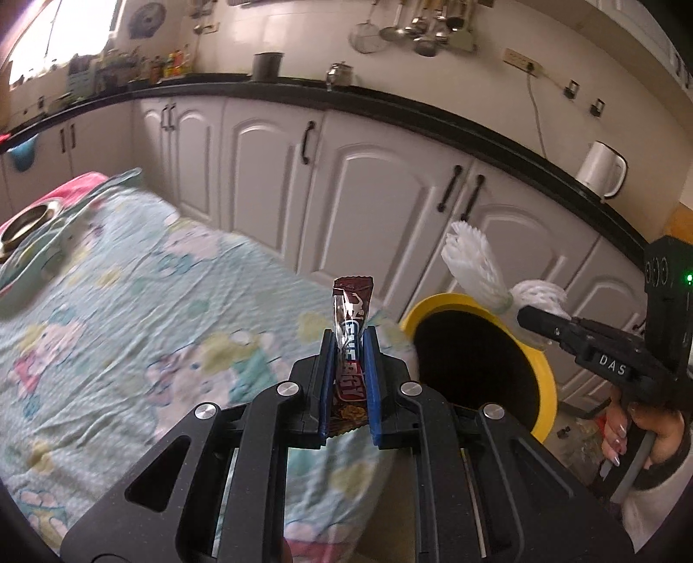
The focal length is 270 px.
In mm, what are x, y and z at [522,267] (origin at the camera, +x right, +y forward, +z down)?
(462, 590, -21)

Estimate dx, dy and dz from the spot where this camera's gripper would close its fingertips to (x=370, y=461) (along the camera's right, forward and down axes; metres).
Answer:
(0.017, 0.024, 0.095)

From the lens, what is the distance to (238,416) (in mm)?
73

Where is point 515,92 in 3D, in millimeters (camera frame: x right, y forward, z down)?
(682, 720, -741)

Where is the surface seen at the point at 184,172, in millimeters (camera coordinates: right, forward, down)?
(-705, 947, -454)

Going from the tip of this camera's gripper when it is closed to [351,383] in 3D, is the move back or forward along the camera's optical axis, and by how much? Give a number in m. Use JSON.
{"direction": "back", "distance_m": 0.031}

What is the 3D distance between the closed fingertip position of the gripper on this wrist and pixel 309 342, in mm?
102

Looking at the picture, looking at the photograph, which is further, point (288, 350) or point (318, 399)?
point (288, 350)

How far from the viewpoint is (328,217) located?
2.536ft

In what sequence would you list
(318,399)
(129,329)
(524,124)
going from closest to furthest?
(318,399), (129,329), (524,124)

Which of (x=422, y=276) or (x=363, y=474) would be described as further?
(x=422, y=276)

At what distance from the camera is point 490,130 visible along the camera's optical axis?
0.859 metres

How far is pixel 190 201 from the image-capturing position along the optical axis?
1023mm

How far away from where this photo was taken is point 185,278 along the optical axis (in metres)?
0.240

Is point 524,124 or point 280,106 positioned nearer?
point 280,106

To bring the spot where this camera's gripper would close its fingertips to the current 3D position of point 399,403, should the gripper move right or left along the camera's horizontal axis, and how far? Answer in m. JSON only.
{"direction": "right", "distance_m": 0.017}

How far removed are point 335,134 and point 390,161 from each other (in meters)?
0.162

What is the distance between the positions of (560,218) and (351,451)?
660mm

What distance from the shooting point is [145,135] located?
37.14 inches

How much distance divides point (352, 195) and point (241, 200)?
0.442 meters

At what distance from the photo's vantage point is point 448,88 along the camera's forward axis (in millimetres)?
852

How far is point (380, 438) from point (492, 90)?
121.2 centimetres

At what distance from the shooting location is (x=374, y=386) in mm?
82

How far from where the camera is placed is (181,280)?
237 mm

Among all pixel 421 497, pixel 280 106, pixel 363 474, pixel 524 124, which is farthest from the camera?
pixel 524 124

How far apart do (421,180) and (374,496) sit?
0.627m

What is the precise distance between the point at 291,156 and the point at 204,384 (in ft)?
2.284
